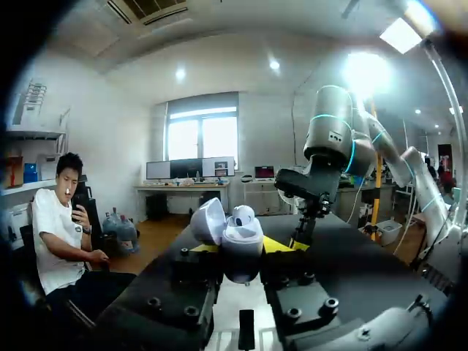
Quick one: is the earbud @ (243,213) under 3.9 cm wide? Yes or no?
yes
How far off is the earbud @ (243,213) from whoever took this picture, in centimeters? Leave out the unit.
10.9
